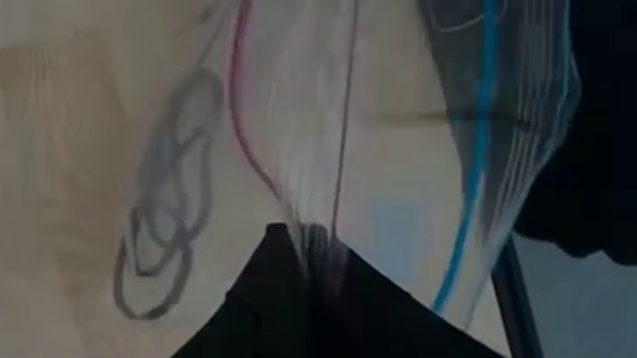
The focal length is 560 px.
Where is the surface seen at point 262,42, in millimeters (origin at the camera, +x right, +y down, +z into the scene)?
(-25, -62, 250)

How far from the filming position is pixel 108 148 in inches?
8.65

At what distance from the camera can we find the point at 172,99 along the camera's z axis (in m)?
0.232

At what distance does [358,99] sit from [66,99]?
13.4 centimetres

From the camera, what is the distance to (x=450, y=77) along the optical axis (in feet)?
0.984

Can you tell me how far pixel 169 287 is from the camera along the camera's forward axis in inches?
9.14

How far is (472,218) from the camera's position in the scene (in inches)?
12.12

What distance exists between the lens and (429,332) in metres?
0.067

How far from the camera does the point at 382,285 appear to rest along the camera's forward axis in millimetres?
80

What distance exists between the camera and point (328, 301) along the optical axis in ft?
0.264

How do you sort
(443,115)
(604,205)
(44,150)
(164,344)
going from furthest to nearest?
(604,205) → (443,115) → (164,344) → (44,150)

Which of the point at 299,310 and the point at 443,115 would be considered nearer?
the point at 299,310

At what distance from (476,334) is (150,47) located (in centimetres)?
22.1

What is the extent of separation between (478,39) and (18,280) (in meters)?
0.250

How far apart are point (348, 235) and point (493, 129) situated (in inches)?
4.12

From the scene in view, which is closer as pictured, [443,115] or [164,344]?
[164,344]

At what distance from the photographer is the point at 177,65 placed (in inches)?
9.17

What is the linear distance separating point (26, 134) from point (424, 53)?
193mm

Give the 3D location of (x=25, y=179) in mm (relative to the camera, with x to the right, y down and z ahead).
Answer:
(-113, 1, 205)

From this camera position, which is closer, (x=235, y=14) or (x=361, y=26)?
(x=235, y=14)

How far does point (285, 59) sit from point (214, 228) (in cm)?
8.3

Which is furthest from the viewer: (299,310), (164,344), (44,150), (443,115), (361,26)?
(443,115)

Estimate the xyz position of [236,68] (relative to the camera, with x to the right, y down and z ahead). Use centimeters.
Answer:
(-3.6, -4.9, 24.5)
